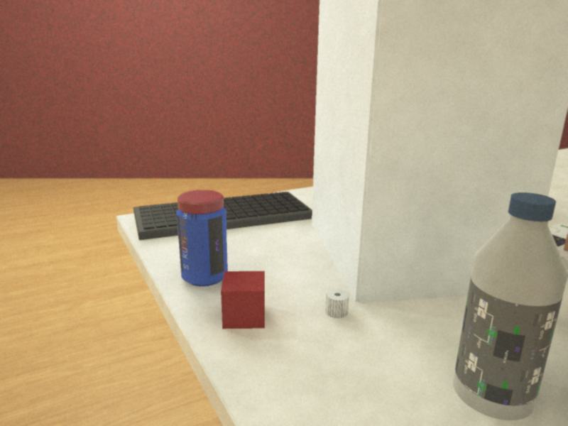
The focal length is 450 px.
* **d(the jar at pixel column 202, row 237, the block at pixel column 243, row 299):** 10.7 cm.
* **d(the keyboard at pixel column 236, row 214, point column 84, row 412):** 90.4 cm.
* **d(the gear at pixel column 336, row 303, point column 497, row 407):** 18.4 cm.
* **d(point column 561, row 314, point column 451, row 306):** 12.2 cm.
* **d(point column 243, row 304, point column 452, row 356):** 21.4 cm.
